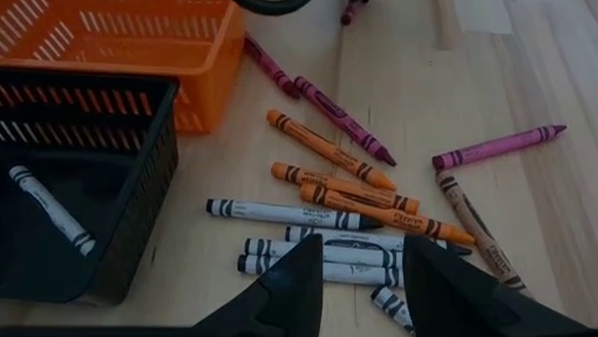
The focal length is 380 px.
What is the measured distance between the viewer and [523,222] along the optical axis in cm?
19.1

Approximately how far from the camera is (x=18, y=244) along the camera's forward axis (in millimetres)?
200

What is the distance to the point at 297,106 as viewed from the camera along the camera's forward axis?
0.253 metres

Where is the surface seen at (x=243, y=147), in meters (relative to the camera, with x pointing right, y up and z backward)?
(-0.033, 0.012, -0.234)

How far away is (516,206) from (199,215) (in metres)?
0.171

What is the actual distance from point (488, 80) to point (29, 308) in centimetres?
29.6

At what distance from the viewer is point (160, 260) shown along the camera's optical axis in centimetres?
19.2

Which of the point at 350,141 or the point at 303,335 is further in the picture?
the point at 350,141

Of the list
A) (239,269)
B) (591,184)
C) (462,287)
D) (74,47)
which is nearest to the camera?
(462,287)

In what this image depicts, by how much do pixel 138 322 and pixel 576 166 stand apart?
248 mm

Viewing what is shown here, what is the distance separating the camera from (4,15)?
0.814 feet

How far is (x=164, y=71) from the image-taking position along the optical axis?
0.627ft

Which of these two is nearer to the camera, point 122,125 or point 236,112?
point 122,125

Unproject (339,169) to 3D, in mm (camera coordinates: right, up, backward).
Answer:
(24, -1, -219)

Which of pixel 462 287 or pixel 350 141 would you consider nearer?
pixel 462 287

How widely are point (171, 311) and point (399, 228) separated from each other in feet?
0.381

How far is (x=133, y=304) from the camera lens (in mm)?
179

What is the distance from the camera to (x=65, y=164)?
230mm

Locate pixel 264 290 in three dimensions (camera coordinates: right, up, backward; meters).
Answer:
(-0.006, -0.023, -0.071)

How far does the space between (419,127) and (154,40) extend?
0.207m

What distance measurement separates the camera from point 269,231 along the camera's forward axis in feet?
0.649

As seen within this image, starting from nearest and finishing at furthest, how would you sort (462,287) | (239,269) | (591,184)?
1. (462,287)
2. (239,269)
3. (591,184)

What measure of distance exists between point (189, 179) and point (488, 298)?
185mm
